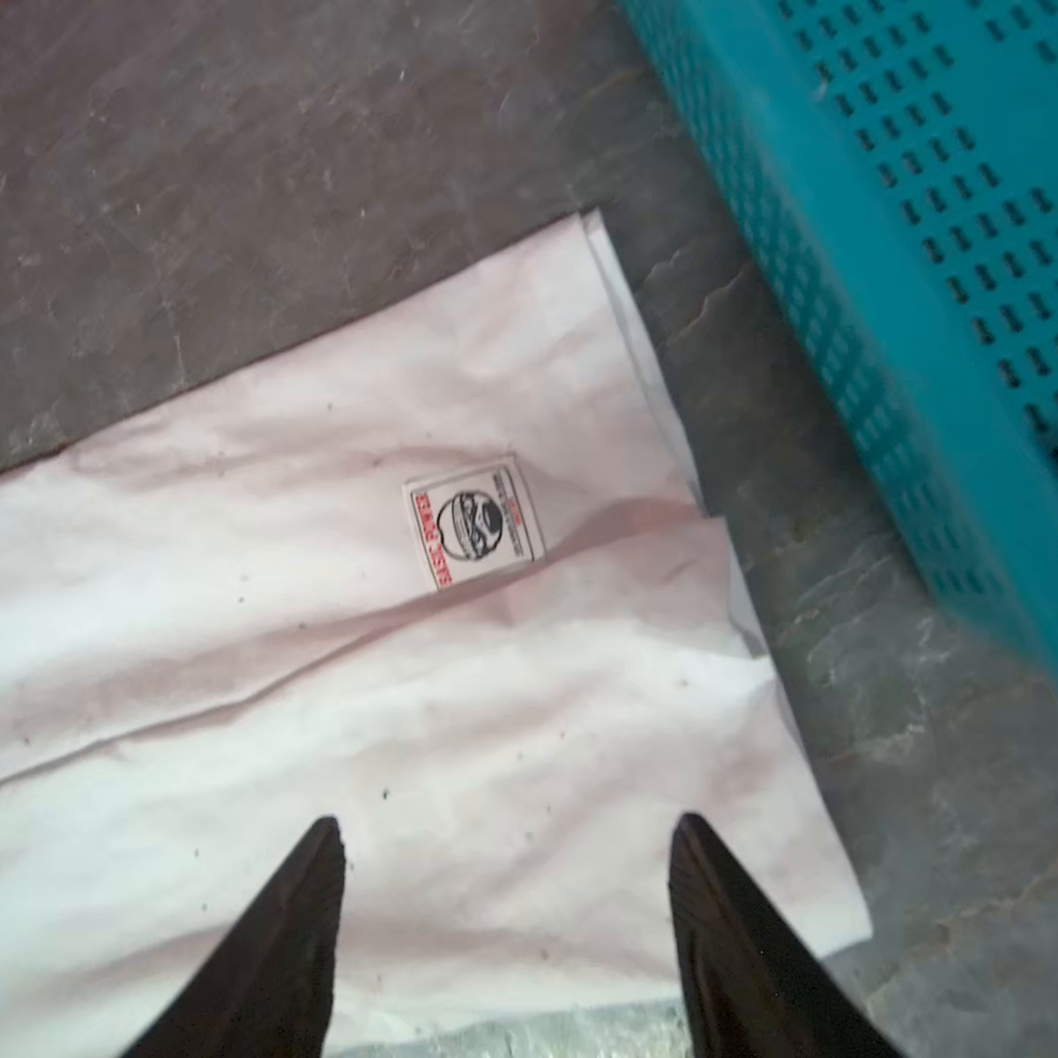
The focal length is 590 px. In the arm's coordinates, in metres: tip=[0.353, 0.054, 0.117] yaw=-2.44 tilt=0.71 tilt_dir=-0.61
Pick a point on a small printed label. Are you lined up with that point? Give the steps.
Small printed label: at (471, 509)
Where the gripper would land if it went straight down: (563, 754)
Error right in the picture ≈ -0.029 m
Error up in the picture ≈ 0.077 m
Picture right, in the arm's axes = (cos(yaw), sin(yaw)) = (cos(-2.44), sin(-2.44)) = (-0.764, -0.645)
Picture up, in the arm's axes = (-sin(yaw), cos(yaw)) = (0.645, -0.764)
Move = error right * picture right + error up * picture up = -0.029 * (-0.764, -0.645) + 0.077 * (0.645, -0.764) = (0.072, -0.040) m
Target = tip + move = (0.353, 0.054) + (0.072, -0.040) = (0.425, 0.014) m
Length of the move = sqrt(0.072^2 + (-0.040)^2) = 0.082 m
Lined up (within 0.02 m)? 0.082 >= 0.02, so no
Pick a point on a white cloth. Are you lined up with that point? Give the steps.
White cloth: at (166, 659)
Where the gripper would land if it went straight down: (563, 754)
Error right in the picture ≈ -0.145 m
Error up in the picture ≈ 0.030 m
Picture right, in the arm's axes = (cos(yaw), sin(yaw)) = (cos(-2.44), sin(-2.44)) = (-0.764, -0.645)
Picture up, in the arm's axes = (-sin(yaw), cos(yaw)) = (0.645, -0.764)
Move = error right * picture right + error up * picture up = -0.145 * (-0.764, -0.645) + 0.030 * (0.645, -0.764) = (0.130, 0.071) m
Target = tip + move = (0.353, 0.054) + (0.130, 0.071) = (0.483, 0.125) m
Length of the move = sqrt(0.130^2 + 0.071^2) = 0.148 m
Lined up (within 0.02 m)? 0.148 >= 0.02, so no
